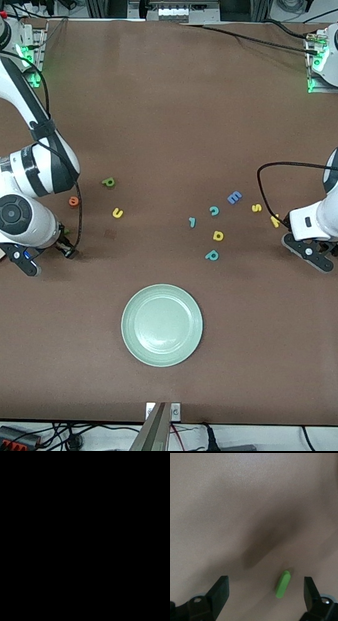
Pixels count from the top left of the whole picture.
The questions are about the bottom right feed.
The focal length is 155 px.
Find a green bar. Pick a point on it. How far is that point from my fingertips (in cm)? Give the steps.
Where the fingertips would meet: pixel (267, 581), depth ≈ 16.4 cm
Green bar: pixel (283, 583), depth ≈ 17.6 cm
Forward = object depth − fingertip depth = 17.6 − 16.4 = 1.2 cm
Right of the fingertips ≈ 1.7 cm
Down from the fingertips ≈ 0.7 cm
Distance = √(forward² + right² + down²) = √(1.2² + 1.7² + 0.7²) = 2.2 cm
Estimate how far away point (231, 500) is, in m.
0.156
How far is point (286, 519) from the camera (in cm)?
16.8
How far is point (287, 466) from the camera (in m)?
0.156
